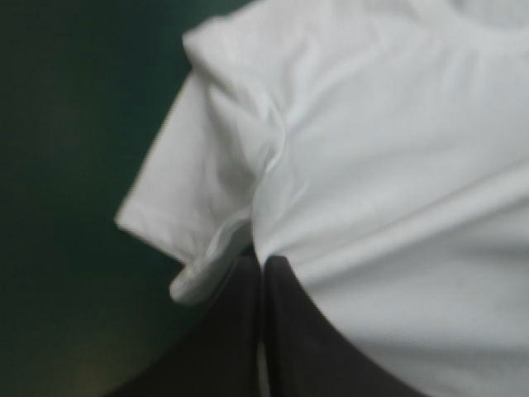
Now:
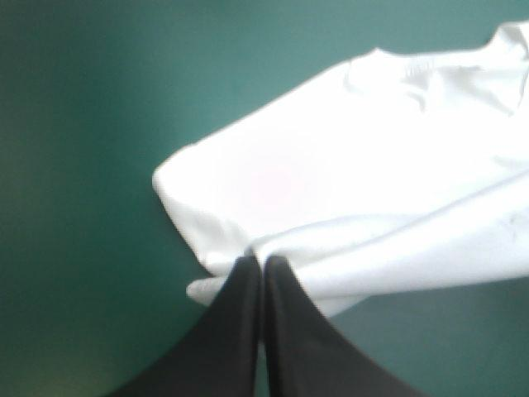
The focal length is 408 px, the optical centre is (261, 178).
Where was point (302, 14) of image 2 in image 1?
out of view
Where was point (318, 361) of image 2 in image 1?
on the gripper
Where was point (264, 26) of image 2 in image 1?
out of view
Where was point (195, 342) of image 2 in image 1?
on the gripper
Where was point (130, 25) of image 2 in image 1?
out of view
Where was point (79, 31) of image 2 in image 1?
out of view
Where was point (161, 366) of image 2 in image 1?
on the gripper
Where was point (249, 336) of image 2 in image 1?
on the gripper
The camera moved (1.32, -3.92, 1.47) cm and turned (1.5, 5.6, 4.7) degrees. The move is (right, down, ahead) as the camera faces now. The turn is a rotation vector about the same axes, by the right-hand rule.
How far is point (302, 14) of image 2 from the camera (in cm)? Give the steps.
In image 1: out of view, so can't triangulate
Depth ≈ 38.3 cm
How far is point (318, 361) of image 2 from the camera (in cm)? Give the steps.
In image 1: it moves with the camera, so can't triangulate
Depth ≈ 6.8 cm
